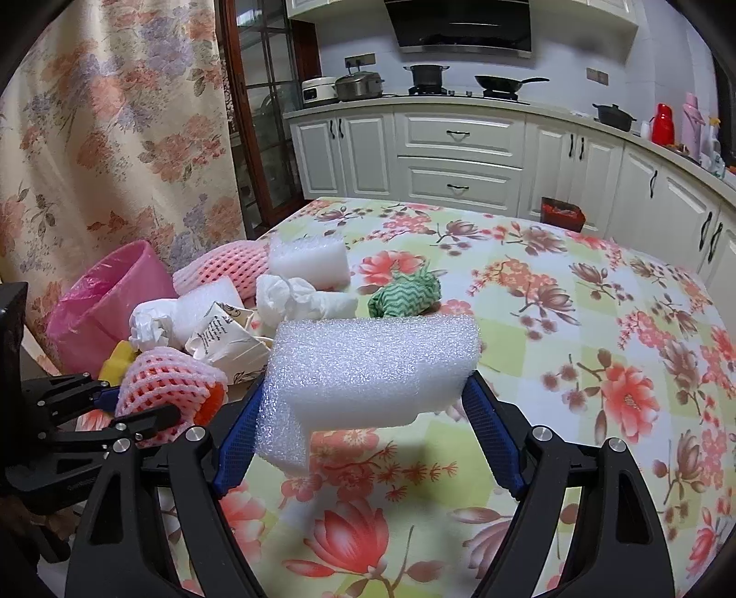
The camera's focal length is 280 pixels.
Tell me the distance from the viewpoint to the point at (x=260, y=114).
Approximately 1.624 m.
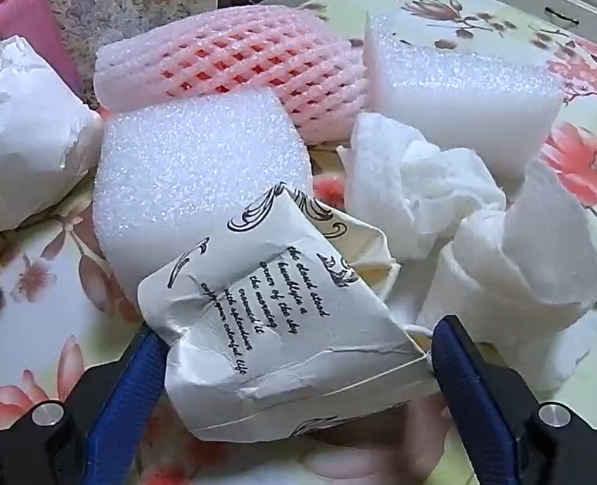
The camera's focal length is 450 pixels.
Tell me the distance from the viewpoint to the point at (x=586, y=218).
Approximately 0.090 m.
